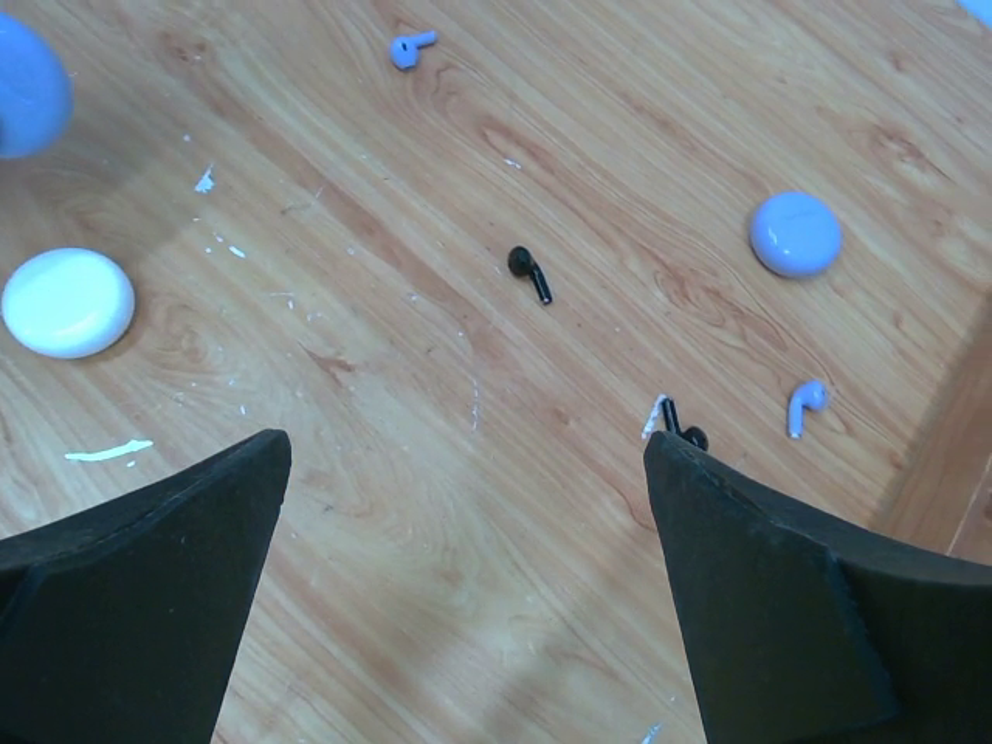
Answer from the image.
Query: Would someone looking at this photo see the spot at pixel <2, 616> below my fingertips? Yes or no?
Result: Yes.
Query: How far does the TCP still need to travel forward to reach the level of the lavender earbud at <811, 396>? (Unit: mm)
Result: That'd be 108 millimeters.
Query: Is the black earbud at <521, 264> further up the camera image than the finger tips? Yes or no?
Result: Yes.
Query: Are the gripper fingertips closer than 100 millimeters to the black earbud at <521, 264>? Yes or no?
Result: no
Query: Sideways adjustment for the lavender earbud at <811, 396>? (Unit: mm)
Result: That's 171 millimeters right.
